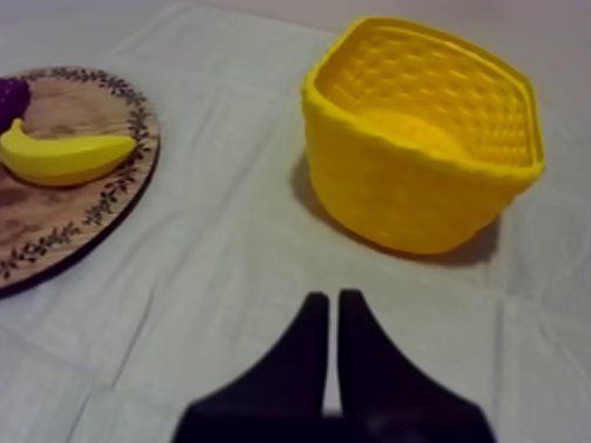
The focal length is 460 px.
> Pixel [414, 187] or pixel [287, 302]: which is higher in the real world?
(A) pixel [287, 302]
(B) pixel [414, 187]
B
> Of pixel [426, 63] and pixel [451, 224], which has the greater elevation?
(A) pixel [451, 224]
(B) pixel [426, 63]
B
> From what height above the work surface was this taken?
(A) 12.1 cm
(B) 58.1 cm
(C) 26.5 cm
C
